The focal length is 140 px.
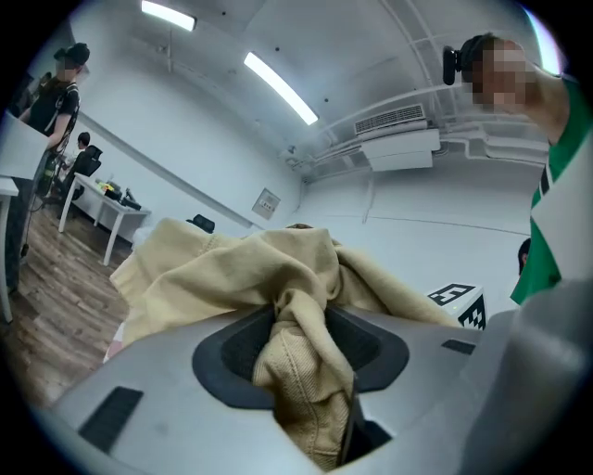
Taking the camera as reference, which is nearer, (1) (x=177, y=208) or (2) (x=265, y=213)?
(1) (x=177, y=208)

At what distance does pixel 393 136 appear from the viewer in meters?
1.26

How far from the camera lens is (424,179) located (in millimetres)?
1464

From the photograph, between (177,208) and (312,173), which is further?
(312,173)

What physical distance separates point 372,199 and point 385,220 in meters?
0.45

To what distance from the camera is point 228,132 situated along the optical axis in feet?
7.04

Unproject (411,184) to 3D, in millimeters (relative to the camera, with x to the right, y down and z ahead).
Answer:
(1581, -750, 1591)

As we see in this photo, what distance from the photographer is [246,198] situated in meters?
2.66

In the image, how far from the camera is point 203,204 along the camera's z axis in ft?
7.41

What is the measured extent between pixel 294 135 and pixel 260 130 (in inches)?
28.23

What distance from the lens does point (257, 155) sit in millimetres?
2591

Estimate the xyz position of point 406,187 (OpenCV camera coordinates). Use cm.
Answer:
(150.7, -69.9, 163.6)

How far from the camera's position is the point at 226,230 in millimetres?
2598

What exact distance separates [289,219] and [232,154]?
1.86m

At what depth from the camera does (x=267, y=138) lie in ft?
8.45

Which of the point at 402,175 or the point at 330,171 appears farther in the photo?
the point at 330,171

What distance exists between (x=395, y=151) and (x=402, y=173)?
500 mm

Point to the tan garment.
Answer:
(296,362)
